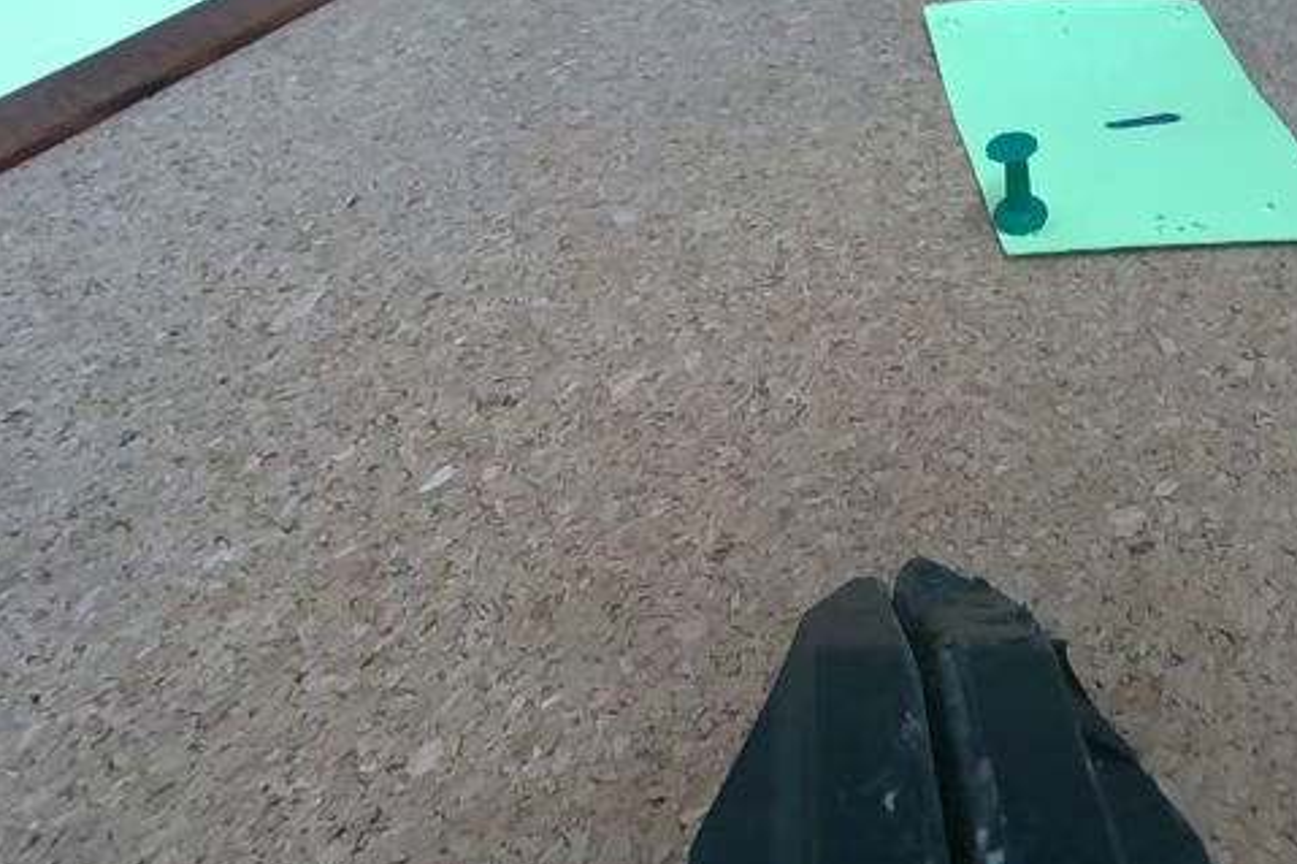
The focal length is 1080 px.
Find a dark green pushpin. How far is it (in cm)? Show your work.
Location: (1014, 185)
Opposite edges: (1011, 132), (1022, 235)
Span in the image = sqrt((1022 - 1011)^2 + (235 - 132)^2) = 104 px
True span: about 1.4 cm
Distance from the camera = focal length * true span / span in the image = 1080 * 1.4 / 104 = 14.5 cm
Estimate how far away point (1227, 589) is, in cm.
11.0
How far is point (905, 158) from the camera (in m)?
0.164
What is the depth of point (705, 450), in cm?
12.5
